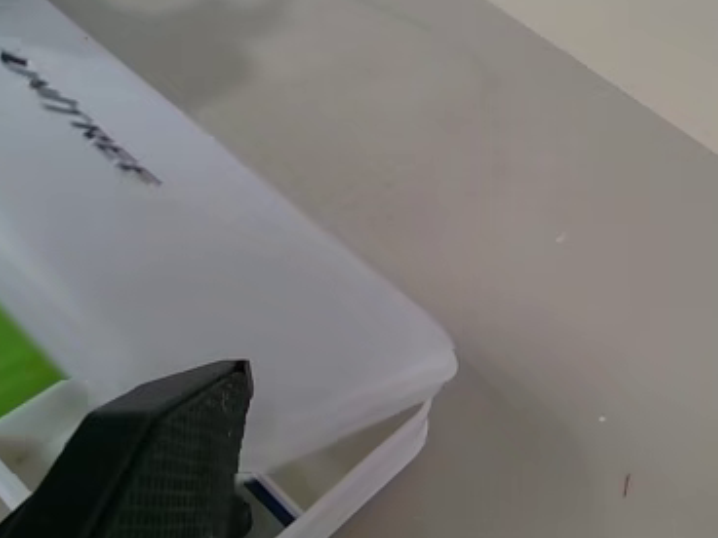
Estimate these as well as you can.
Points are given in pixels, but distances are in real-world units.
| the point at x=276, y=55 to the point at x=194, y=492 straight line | 9 inches |
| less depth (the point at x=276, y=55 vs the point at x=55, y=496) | the point at x=55, y=496 |
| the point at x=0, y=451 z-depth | 7 inches |
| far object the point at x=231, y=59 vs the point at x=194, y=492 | the point at x=231, y=59 |
